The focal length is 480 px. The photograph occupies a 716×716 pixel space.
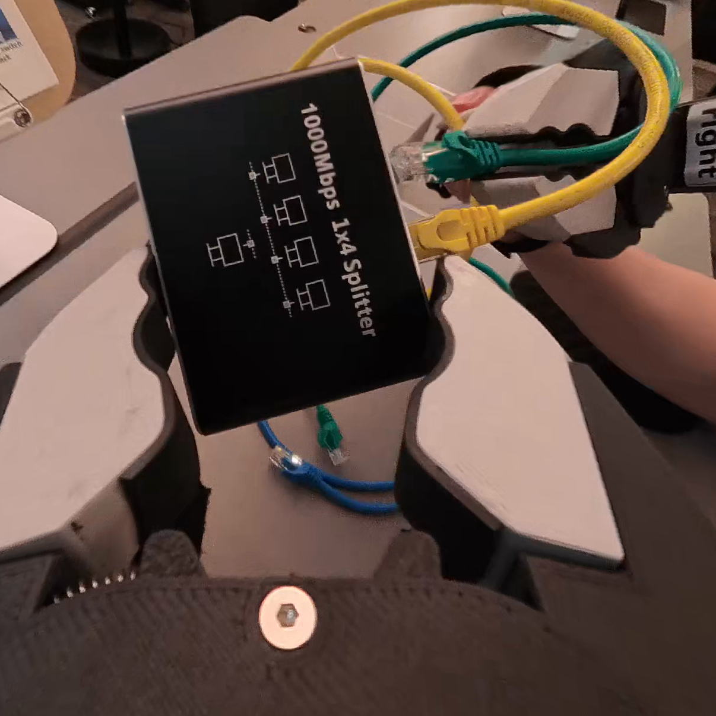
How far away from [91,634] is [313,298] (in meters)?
0.079

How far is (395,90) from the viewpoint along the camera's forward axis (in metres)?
0.606

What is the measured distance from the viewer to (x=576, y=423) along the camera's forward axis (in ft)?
0.273

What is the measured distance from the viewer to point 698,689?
5.8cm

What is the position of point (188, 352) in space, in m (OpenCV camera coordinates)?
(-0.041, -0.002, 0.112)

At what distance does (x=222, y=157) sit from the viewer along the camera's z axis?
108mm

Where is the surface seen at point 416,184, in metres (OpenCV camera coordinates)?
(0.069, -0.216, 0.571)

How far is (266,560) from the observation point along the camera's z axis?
1.063ft

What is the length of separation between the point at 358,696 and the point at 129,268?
9.5 centimetres

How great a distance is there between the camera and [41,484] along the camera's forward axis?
0.217ft

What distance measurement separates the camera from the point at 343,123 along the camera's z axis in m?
0.113

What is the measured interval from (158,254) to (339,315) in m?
0.046

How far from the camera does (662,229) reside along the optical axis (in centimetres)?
62.4

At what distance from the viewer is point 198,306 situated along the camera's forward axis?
0.364ft

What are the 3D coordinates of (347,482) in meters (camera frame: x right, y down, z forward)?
(-0.010, 0.084, 0.358)
